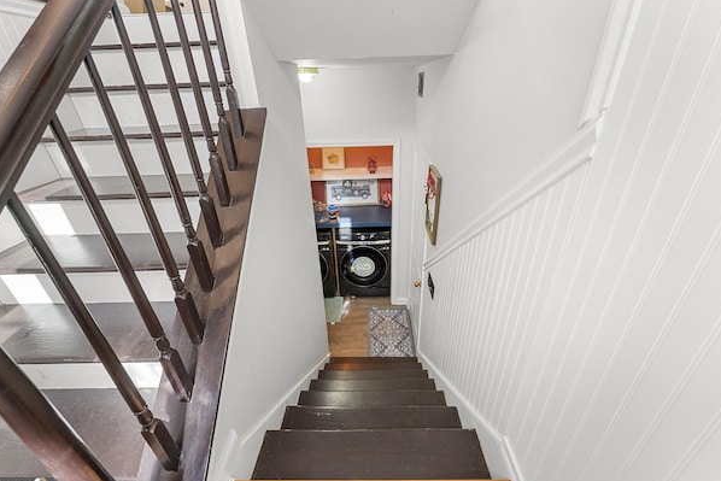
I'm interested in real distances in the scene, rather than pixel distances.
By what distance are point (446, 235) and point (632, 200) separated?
5.25ft

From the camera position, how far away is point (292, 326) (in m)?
2.01

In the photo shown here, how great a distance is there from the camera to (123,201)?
4.61 ft

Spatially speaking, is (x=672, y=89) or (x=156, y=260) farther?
(x=156, y=260)

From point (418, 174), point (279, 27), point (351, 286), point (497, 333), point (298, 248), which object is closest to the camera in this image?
point (497, 333)

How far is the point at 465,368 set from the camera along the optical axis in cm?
168

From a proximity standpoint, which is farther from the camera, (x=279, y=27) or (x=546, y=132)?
(x=279, y=27)

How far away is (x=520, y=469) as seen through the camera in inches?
39.9

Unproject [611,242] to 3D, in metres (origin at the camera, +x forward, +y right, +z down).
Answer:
(0.62, 0.47, 0.00)

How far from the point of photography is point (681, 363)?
0.47m

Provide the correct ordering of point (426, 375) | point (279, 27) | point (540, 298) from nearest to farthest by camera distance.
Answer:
point (540, 298), point (279, 27), point (426, 375)

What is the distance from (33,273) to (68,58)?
41.8 inches

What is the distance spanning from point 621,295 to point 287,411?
1.75 metres

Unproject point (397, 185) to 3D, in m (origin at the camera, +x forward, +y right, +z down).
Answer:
(4.05, 0.45, -0.68)

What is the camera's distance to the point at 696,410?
0.44 metres

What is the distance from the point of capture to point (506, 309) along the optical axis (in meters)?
1.14

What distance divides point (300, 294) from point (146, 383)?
3.75 ft

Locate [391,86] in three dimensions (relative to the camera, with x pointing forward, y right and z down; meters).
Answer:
(3.50, 0.32, -1.62)

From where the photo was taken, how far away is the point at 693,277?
0.45 m

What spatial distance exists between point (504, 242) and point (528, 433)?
59cm

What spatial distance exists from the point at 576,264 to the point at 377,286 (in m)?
4.28

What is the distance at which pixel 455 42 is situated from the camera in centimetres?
177
